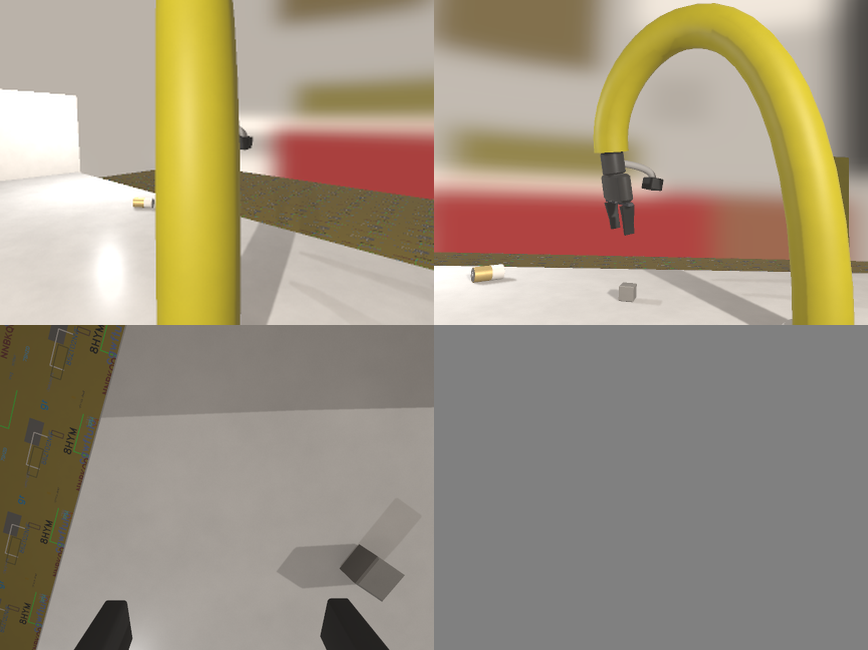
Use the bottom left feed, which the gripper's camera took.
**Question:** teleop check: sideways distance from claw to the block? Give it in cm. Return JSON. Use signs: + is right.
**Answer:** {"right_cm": 9.8}

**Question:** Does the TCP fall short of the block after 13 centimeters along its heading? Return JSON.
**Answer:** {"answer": false}

